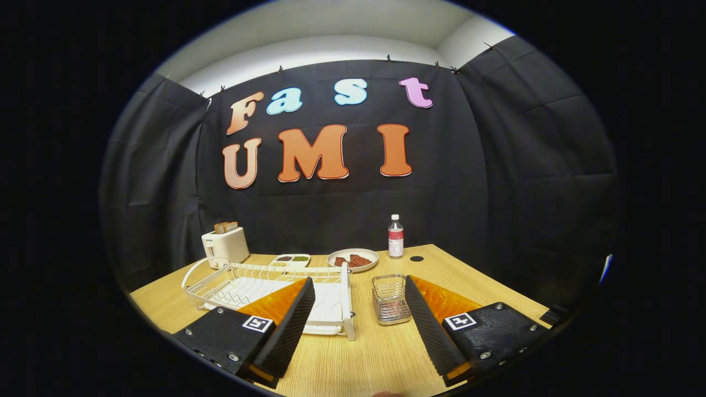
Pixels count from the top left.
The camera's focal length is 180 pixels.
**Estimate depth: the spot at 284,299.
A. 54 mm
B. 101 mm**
B

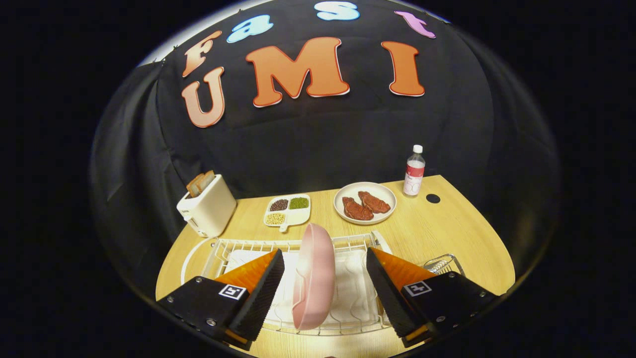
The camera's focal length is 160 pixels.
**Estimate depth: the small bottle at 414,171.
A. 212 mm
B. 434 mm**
B

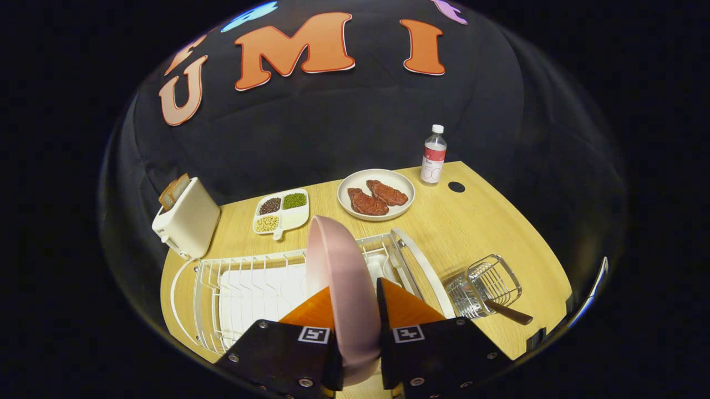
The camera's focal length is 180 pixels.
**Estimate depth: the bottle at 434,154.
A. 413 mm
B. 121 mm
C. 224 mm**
A

